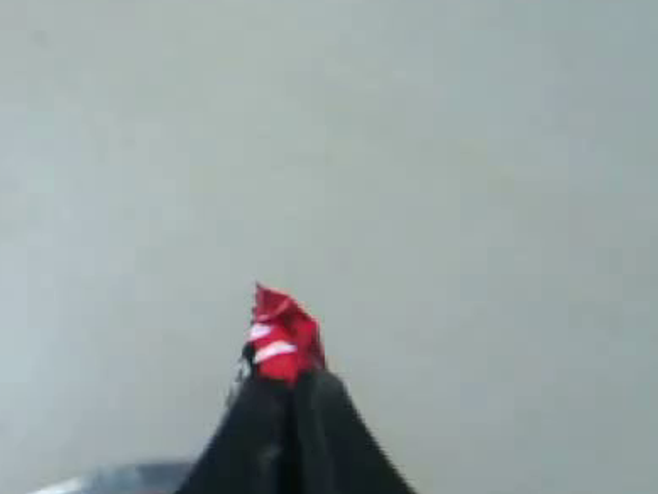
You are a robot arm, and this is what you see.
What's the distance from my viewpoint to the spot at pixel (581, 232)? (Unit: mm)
approximately 284 millimeters

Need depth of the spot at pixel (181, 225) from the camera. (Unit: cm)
approximately 28.6 centimeters

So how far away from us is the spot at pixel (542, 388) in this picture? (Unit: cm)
approximately 26.1 centimeters

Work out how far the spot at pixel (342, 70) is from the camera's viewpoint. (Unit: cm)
approximately 31.6 centimeters

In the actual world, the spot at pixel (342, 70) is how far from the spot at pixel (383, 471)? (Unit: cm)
approximately 24.4 centimeters

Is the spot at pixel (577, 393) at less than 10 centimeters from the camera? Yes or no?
no

